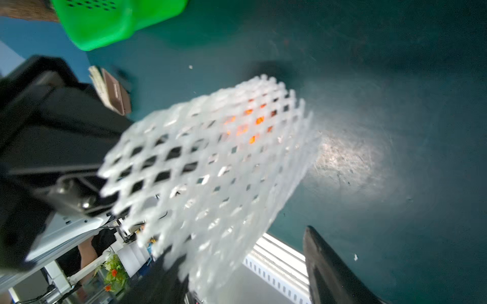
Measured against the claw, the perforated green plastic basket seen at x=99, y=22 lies left.
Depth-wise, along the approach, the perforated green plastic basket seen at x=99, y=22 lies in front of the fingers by 307 mm.
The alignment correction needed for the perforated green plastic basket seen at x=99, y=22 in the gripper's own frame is 269 mm to the left and 133 mm up.
